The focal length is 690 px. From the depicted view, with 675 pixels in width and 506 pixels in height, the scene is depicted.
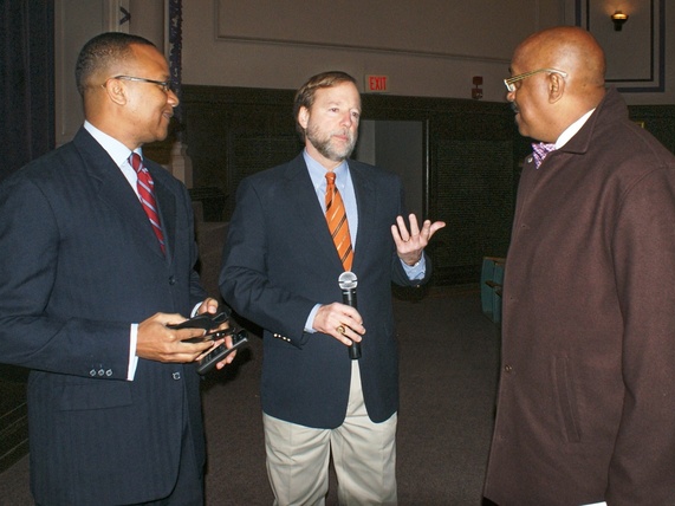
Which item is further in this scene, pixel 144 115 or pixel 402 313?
pixel 402 313

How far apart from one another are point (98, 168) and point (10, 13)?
10.1ft

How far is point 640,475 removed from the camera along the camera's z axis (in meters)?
1.36

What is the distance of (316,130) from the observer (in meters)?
2.23

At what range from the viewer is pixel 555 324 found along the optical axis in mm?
1584

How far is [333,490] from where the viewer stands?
11.0 ft

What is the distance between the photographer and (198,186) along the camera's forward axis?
7260 millimetres

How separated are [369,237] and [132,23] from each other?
422cm

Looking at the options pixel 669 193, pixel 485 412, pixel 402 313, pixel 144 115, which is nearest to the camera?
pixel 669 193

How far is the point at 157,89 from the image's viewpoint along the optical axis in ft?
6.12

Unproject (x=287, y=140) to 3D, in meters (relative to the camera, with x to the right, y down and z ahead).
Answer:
(-0.55, -1.26, 7.70)

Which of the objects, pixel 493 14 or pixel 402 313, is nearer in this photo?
pixel 402 313

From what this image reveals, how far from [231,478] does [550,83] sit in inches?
97.3

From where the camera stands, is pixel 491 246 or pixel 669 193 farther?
pixel 491 246

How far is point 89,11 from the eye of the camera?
200 inches

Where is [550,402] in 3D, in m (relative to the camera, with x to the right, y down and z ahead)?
(0.49, 0.35, 1.61)

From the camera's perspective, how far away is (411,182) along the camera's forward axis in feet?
29.1

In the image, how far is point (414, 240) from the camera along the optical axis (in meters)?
2.17

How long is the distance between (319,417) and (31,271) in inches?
39.5

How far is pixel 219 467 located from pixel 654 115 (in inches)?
315

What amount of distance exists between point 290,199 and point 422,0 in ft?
22.2

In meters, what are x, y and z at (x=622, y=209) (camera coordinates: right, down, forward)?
(0.58, -0.09, 1.42)

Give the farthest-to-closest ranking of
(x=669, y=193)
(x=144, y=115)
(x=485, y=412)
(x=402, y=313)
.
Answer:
(x=402, y=313) → (x=485, y=412) → (x=144, y=115) → (x=669, y=193)
